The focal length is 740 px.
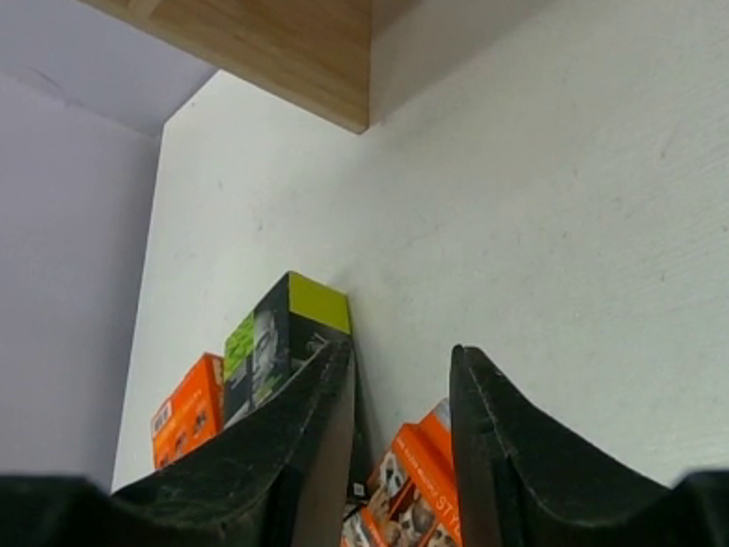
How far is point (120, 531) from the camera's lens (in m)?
0.042

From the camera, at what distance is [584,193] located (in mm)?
421

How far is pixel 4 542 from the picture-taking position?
0.033 meters

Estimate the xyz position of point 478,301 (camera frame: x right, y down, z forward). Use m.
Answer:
(0.073, 0.018, 0.467)

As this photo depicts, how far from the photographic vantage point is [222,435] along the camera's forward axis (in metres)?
0.097

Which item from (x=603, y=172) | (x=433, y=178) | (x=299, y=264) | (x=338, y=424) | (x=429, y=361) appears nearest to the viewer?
(x=338, y=424)

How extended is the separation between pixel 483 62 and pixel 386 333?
208 millimetres

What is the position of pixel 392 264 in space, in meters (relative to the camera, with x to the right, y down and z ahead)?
(0.021, -0.007, 0.547)

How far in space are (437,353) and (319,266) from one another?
17.8cm

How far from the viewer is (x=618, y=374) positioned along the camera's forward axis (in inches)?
14.63

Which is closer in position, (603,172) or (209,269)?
(603,172)

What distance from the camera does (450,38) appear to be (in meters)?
0.569

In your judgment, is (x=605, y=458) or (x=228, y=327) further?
(x=228, y=327)

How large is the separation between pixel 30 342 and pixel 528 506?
916 mm

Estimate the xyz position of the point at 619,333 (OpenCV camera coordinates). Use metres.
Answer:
(0.133, 0.031, 0.377)

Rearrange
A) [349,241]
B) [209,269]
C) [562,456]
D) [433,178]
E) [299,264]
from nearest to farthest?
[562,456]
[433,178]
[349,241]
[299,264]
[209,269]

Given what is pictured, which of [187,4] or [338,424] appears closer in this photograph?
[338,424]

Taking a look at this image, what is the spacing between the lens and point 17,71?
955mm

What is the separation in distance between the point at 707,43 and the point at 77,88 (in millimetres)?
837

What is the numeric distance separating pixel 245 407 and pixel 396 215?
0.591 ft

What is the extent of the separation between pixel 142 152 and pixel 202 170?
217 millimetres

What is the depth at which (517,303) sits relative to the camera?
1.443ft

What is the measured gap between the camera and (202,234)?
2.771 ft
